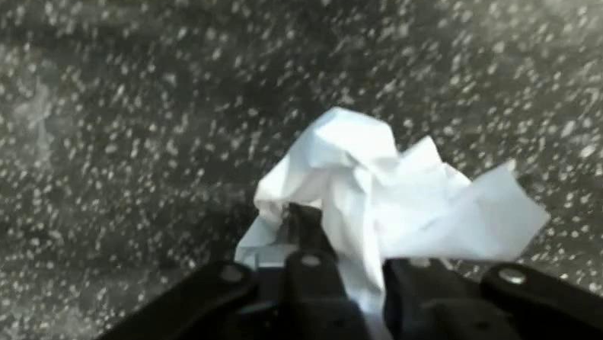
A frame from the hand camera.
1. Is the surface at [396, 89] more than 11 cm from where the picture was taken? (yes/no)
Yes
